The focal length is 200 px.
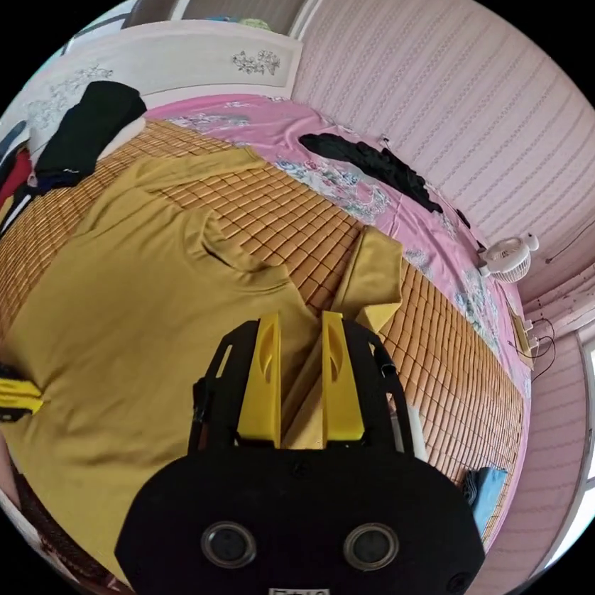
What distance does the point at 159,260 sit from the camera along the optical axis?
253mm

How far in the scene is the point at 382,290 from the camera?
35.3 cm

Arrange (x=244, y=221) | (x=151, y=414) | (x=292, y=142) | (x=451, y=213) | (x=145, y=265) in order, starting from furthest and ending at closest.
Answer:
(x=451, y=213) > (x=292, y=142) > (x=244, y=221) > (x=145, y=265) > (x=151, y=414)

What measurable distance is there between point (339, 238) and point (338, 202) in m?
0.144

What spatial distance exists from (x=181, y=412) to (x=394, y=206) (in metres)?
0.723

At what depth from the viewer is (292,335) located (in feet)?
0.849

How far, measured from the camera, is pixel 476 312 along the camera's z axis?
1.514 ft

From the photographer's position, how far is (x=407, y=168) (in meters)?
0.677

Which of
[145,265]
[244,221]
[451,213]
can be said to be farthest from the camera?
[451,213]

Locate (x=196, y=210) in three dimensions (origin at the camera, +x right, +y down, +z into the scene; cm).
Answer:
(-17.2, -15.0, 29.8)

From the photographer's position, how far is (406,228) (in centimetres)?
51.8

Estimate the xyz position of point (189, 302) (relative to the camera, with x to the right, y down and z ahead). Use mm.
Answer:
(-143, 5, 241)

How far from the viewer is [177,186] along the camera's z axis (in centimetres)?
33.4

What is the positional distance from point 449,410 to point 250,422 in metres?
0.415

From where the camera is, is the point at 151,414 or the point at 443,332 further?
the point at 443,332

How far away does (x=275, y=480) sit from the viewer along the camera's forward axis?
38 mm

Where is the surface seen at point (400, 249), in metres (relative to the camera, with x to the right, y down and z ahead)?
(0.238, -0.114, 0.418)

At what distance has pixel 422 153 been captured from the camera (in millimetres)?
946

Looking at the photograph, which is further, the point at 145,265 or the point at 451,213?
the point at 451,213

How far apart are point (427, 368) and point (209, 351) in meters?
0.363

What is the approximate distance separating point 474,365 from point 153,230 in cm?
73.9

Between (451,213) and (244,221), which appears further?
(451,213)

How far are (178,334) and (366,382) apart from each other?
22.9cm
